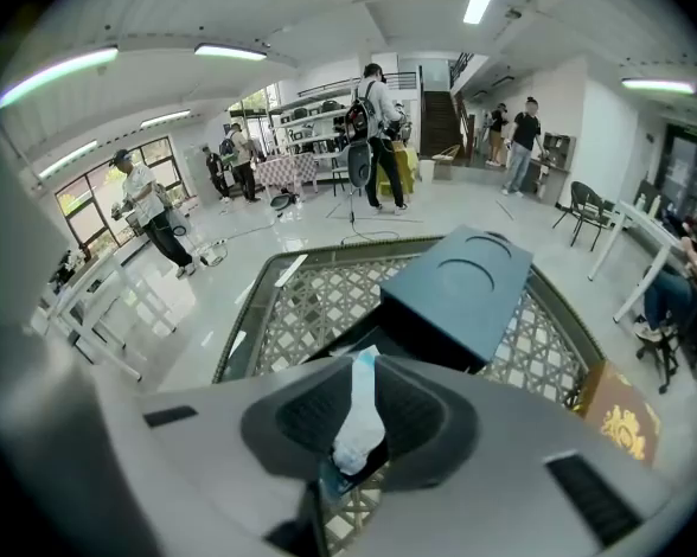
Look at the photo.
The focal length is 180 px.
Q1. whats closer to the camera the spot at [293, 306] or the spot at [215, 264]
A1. The spot at [293, 306]

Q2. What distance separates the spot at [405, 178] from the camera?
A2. Around 211.1 cm

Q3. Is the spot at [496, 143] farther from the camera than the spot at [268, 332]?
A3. Yep

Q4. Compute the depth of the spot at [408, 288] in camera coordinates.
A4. Around 21.1 cm

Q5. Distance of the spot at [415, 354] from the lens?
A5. Around 21.9 cm

